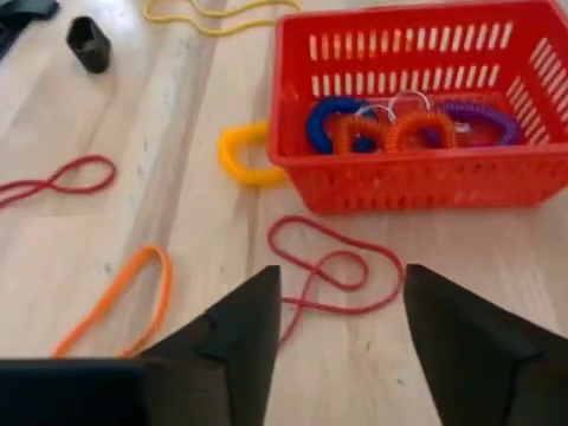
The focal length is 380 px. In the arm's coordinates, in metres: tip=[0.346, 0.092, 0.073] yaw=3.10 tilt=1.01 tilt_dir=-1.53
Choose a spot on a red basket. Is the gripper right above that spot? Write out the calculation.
Red basket: pixel (501, 52)
Spot straight below the gripper: (349, 357)
Gap right in the image: about 0.103 m
Gap up in the image: about 0.164 m
Image right, in the arm's axes = (cos(yaw), sin(yaw)) = (cos(3.10), sin(3.10)) = (-0.999, 0.042)
Image up, in the arm's axes = (-sin(yaw), cos(yaw)) = (-0.042, -0.999)
Move = gap right * image right + gap up * image up = 0.103 * (-0.999, 0.042) + 0.164 * (-0.042, -0.999) = (-0.110, -0.160) m
New position = tip + move = (0.346, 0.092) + (-0.110, -0.160) = (0.236, -0.068) m
Distance to move = sqrt((-0.110)^2 + (-0.160)^2) = 0.194 m
Lined up (within 0.02 m)? 0.194 >= 0.02, so no
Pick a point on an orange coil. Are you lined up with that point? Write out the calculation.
Orange coil: pixel (417, 120)
Spot straight below the gripper: (349, 357)
Gap right in the image: about 0.046 m
Gap up in the image: about 0.116 m
Image right, in the arm's axes = (cos(yaw), sin(yaw)) = (cos(3.10), sin(3.10)) = (-0.999, 0.042)
Image up, in the arm's axes = (-sin(yaw), cos(yaw)) = (-0.042, -0.999)
Move = gap right * image right + gap up * image up = 0.046 * (-0.999, 0.042) + 0.116 * (-0.042, -0.999) = (-0.051, -0.114) m
New position = tip + move = (0.346, 0.092) + (-0.051, -0.114) = (0.295, -0.022) m
Distance to move = sqrt((-0.051)^2 + (-0.114)^2) = 0.125 m
Lined up (within 0.02 m)? 0.125 >= 0.02, so no
